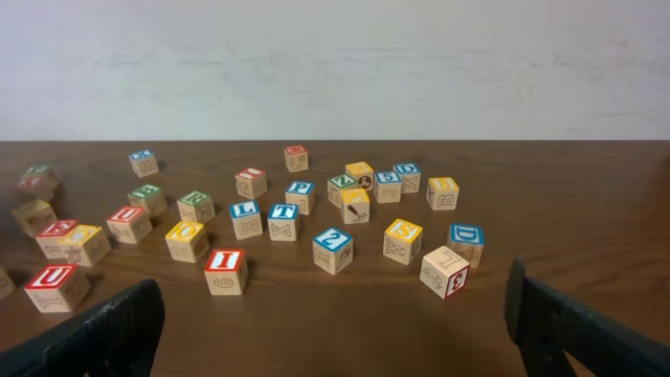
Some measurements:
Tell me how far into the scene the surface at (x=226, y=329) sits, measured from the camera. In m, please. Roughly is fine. roughly 0.29 m
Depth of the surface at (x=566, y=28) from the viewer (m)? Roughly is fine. roughly 0.52 m
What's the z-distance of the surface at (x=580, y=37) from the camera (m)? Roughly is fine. roughly 0.53 m
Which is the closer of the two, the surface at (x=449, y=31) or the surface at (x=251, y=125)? the surface at (x=449, y=31)
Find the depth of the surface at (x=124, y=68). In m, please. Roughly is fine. roughly 0.58 m
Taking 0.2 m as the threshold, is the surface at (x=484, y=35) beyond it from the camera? yes
